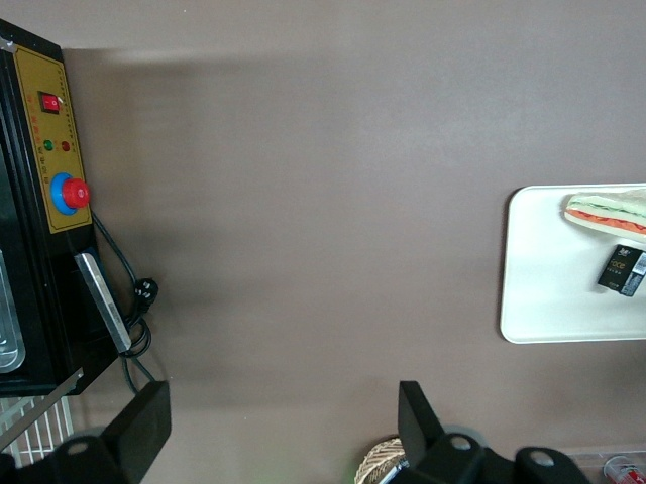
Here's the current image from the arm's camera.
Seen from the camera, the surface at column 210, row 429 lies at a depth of 676 millimetres.
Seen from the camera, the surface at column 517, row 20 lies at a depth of 543 millimetres.
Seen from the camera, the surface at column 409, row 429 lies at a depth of 120 millimetres.
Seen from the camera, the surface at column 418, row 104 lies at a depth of 566 millimetres.
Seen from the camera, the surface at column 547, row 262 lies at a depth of 615 millimetres.
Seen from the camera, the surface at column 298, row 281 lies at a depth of 620 millimetres.
